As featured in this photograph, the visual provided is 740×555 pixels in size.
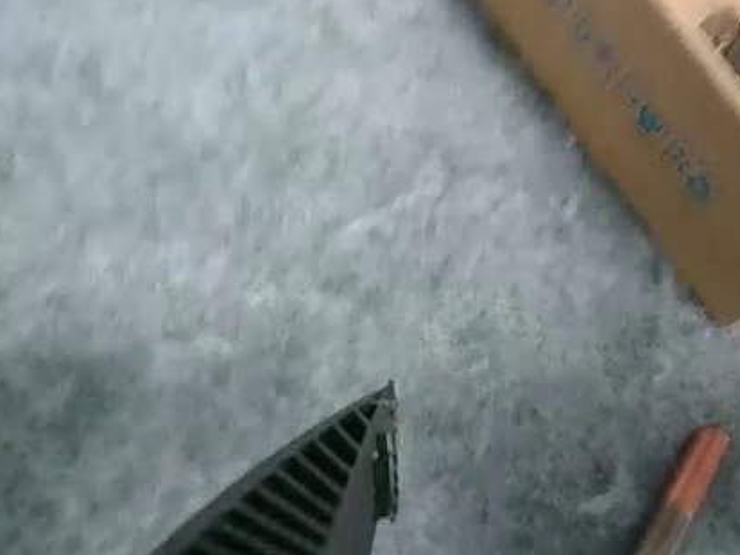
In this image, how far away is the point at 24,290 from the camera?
0.175m

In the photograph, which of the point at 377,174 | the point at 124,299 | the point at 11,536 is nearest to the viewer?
the point at 11,536

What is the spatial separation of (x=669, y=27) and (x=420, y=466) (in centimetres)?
12.4

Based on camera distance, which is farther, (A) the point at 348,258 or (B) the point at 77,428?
(A) the point at 348,258

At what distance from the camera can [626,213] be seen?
0.235 metres

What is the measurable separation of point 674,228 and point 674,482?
0.072 metres

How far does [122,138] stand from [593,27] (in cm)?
12.5

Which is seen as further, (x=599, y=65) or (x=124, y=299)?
(x=599, y=65)

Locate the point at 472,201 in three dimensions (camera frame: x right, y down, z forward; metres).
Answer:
(0.028, -0.021, 0.220)

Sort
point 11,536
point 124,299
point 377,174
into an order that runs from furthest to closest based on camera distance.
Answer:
point 377,174 > point 124,299 > point 11,536

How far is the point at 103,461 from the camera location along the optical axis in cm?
16.7

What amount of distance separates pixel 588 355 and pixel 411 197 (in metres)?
0.063

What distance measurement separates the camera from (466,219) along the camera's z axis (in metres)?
0.217

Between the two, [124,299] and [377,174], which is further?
[377,174]

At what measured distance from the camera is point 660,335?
221mm

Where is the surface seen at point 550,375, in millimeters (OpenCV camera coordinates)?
(47, 25, 205)

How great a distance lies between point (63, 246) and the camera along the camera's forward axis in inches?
7.15

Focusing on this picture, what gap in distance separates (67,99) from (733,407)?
189mm

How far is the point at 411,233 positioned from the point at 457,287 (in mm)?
18

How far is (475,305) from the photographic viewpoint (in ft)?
0.678

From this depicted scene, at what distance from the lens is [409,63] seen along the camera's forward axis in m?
0.233

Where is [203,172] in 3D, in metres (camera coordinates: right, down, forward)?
(-0.040, -0.025, 0.199)

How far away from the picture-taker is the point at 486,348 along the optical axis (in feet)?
0.665
